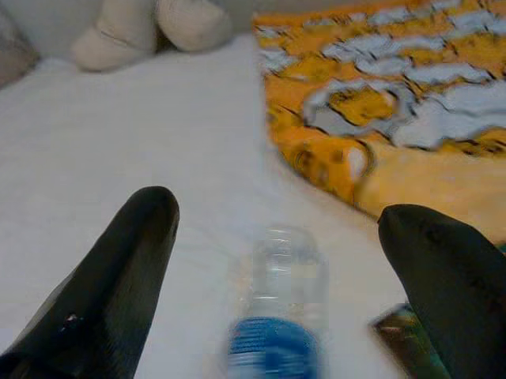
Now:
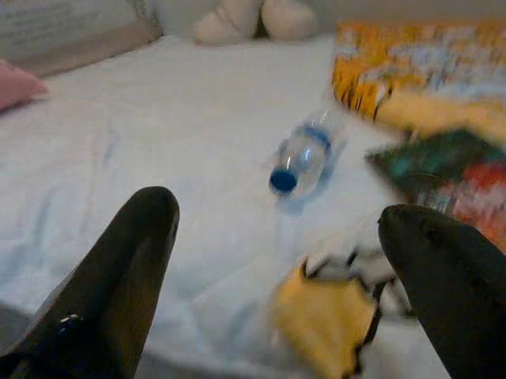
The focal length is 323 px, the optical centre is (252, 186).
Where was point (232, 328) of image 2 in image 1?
out of view
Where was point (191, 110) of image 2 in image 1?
[68, 215]
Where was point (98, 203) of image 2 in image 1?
out of view
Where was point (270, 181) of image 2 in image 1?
out of view
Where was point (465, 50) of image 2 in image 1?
[415, 43]
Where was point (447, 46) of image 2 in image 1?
[391, 38]
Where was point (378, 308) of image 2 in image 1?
out of view
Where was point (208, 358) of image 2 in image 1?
out of view
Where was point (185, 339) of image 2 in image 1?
out of view
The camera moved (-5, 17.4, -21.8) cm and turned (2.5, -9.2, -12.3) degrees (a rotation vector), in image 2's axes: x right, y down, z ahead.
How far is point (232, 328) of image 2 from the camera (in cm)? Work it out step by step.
Match in image 1: out of view, so can't triangulate
Depth ≈ 30.3 cm
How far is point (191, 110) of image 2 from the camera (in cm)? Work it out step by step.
Match in image 1: (68, 215)
Lens distortion: small
With the camera's turn undone = (68, 215) rotated by (-2.5, 9.2, 12.3) degrees = (128, 195)
Parallax in y = 195 - 110 = 85 px
Pixels from centre = 195 - 186 = 9 px
Depth = (focal length × move down - pixels from centre × move ahead) / parallax = (323 × 17.4 - 9 × (-21.8)) / 85 = (5620.2 - (-196.2)) / 85 = 5816.4 / 85 = 68.4 cm
